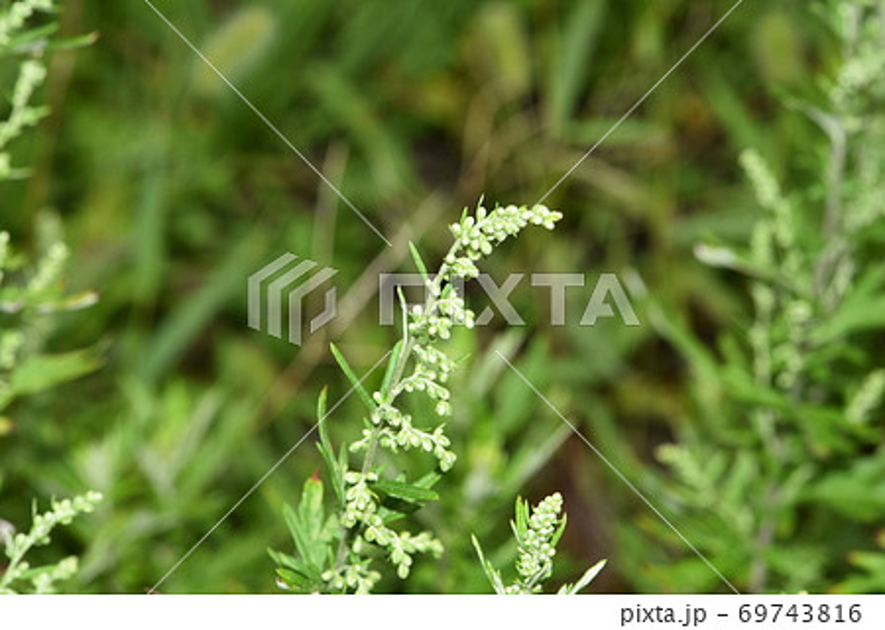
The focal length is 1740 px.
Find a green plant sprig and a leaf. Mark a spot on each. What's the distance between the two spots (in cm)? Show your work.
Green plant sprig: pixel (398, 426), depth ≈ 41.2 cm
Leaf: pixel (329, 447), depth ≈ 40.3 cm
Gap across the image ≈ 1.6 cm
Depth gap = 41.2 - 40.3 = 0.9 cm
Total distance = sqrt(gap across the image^2 + depth gap^2) = sqrt(1.6^2 + 0.9^2) = 1.8 cm
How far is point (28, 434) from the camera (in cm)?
60.5
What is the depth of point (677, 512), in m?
0.569
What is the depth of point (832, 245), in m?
0.554
